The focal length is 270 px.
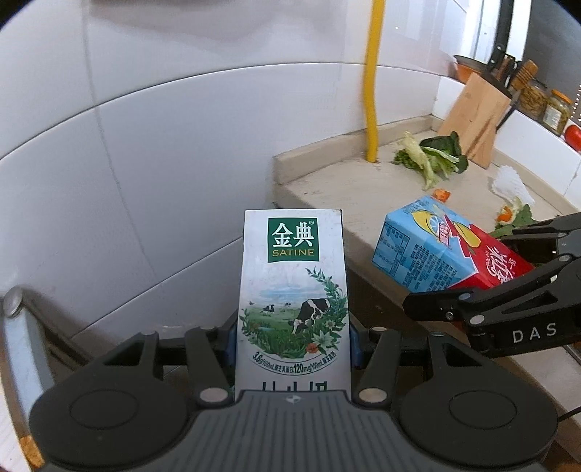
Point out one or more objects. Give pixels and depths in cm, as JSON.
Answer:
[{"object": "yellow pipe", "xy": [372, 90], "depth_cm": 37.3}, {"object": "milk carton", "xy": [292, 290], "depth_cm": 12.9}, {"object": "white tiled wall", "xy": [163, 145], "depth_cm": 23.6}]

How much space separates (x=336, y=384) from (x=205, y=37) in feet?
0.96

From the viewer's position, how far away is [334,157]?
42.0 centimetres

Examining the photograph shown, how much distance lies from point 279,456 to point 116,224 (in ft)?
0.93

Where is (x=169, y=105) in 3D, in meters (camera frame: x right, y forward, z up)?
(-0.118, 0.212, 0.140)

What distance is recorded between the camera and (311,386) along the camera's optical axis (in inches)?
4.35

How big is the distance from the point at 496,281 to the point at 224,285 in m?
0.40

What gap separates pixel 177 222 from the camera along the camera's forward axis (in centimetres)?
30.8

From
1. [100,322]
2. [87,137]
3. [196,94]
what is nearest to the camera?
[87,137]

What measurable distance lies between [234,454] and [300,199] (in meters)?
0.34

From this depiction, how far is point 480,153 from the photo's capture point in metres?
0.50

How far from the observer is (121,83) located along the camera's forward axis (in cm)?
16.4

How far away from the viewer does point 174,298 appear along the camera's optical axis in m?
0.38

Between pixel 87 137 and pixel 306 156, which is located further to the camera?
pixel 306 156

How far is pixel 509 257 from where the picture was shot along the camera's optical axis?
0.15 metres

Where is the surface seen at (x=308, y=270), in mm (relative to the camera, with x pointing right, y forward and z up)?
(8, 134, -9)

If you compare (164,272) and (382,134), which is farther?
(382,134)

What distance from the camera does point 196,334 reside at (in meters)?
0.09
